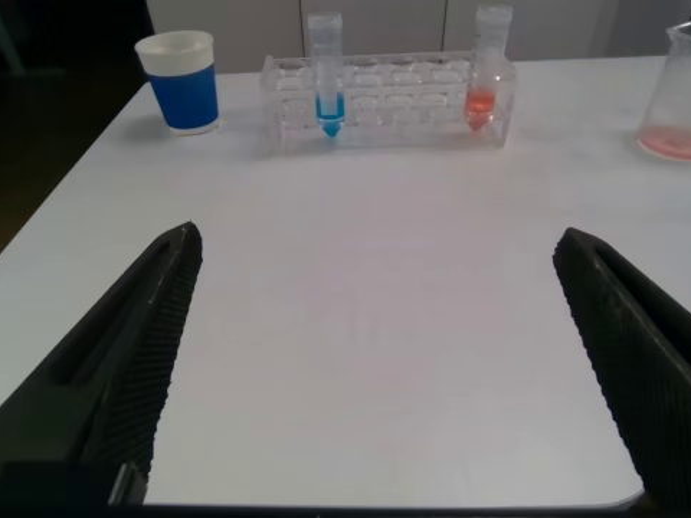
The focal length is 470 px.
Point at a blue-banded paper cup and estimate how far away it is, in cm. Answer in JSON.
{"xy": [180, 91], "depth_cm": 47.1}
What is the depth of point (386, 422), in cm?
24.5
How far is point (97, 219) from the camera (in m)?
0.396
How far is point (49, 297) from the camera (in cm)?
32.7
